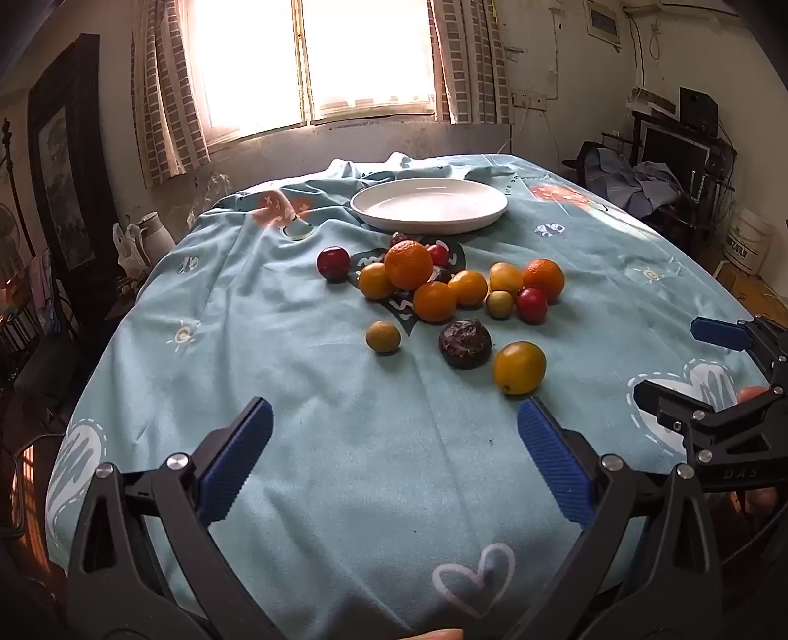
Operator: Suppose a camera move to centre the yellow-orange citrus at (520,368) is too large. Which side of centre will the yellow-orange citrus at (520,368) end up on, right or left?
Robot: left
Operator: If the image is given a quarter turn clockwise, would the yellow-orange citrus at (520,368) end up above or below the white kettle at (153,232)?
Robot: below
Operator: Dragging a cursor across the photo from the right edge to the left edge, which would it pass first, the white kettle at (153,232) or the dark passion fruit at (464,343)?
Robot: the dark passion fruit
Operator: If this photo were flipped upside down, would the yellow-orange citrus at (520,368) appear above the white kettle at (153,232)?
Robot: yes
